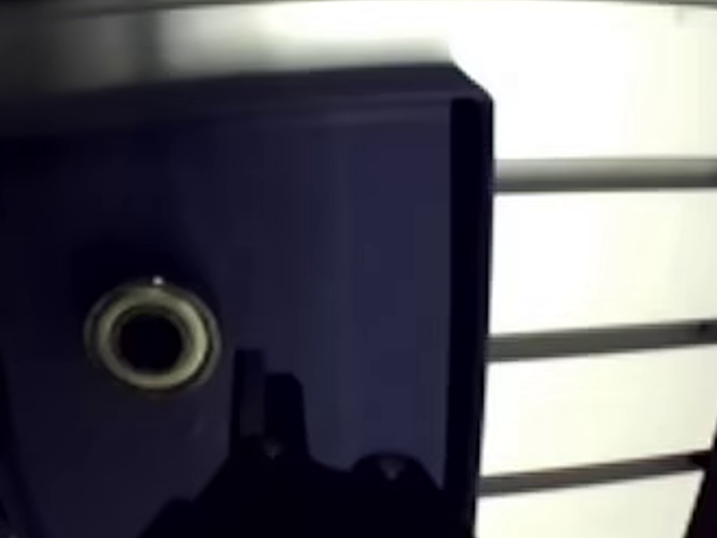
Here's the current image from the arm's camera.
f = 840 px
How far does the camera sit from the point at column 582, row 454 in centimetres?
25.0 cm
Depth of the point at column 681, row 292 from the viewer in centimetres?
22.9 cm
Please determine how far apart the point at column 136, row 282 and the point at column 582, row 454 are. Report lengths in centimetres.
14.6 cm
which is nearer, the point at column 55, row 393 or the point at column 81, row 120
the point at column 81, row 120
At what distance from the camera does the point at column 365, row 177 appear in centimetres?
19.7 cm
Depth of the point at column 136, row 282 from the viewer in centimetres?
19.4 cm
